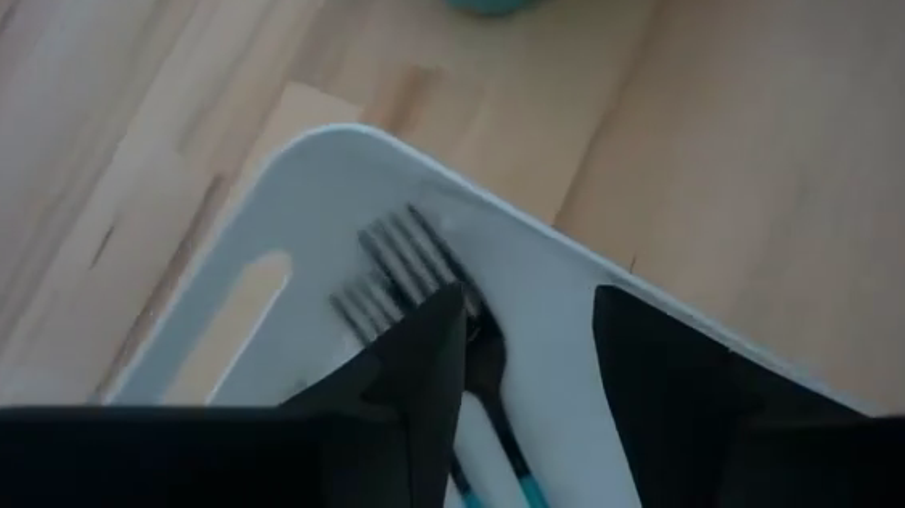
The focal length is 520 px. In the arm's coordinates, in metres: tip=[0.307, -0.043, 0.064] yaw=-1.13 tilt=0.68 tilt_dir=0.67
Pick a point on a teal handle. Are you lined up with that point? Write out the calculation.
Teal handle: at (528, 483)
Spot straight below the gripper: (560, 344)
Offset right in the picture ≈ -0.012 m
Offset up in the picture ≈ -0.044 m
Picture right, in the arm's axes = (cos(yaw), sin(yaw)) = (cos(-1.13), sin(-1.13)) = (0.427, -0.904)
Picture up, in the arm's axes = (-sin(yaw), cos(yaw)) = (0.904, 0.427)
Move = offset right · picture right + offset up · picture up = -0.012 · (0.427, -0.904) + (-0.044) · (0.904, 0.427) = (-0.045, -0.008) m
New position = tip + move = (0.307, -0.043) + (-0.045, -0.008) = (0.262, -0.051) m
Distance to move = √((-0.045)² + (-0.008)²) = 0.046 m
Lined up (within 0.02 m)? 0.046 ≥ 0.02, so no
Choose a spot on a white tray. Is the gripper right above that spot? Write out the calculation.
White tray: at (545, 280)
Spot straight below the gripper: (560, 344)
Offset right in the picture ≈ -0.004 m
Offset up in the picture ≈ 0.022 m
Picture right, in the arm's axes = (cos(yaw), sin(yaw)) = (cos(-1.13), sin(-1.13)) = (0.427, -0.904)
Picture up, in the arm's axes = (-sin(yaw), cos(yaw)) = (0.904, 0.427)
Move = offset right · picture right + offset up · picture up = -0.004 · (0.427, -0.904) + 0.022 · (0.904, 0.427) = (0.018, 0.013) m
New position = tip + move = (0.307, -0.043) + (0.018, 0.013) = (0.325, -0.030) m
Distance to move = √(0.018² + 0.013²) = 0.022 m
Lined up (within 0.02 m)? 0.022 ≥ 0.02, so no
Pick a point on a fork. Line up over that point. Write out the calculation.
Fork: at (410, 267)
Spot straight below the gripper: (560, 344)
Offset right in the picture ≈ -0.053 m
Offset up in the picture ≈ 0.028 m
Picture right, in the arm's axes = (cos(yaw), sin(yaw)) = (cos(-1.13), sin(-1.13)) = (0.427, -0.904)
Picture up, in the arm's axes = (-sin(yaw), cos(yaw)) = (0.904, 0.427)
Move = offset right · picture right + offset up · picture up = -0.053 · (0.427, -0.904) + 0.028 · (0.904, 0.427) = (0.003, 0.060) m
New position = tip + move = (0.307, -0.043) + (0.003, 0.060) = (0.310, 0.017) m
Distance to move = √(0.003² + 0.060²) = 0.060 m
Lined up already (within 0.02 m)? 0.060 ≥ 0.02, so no
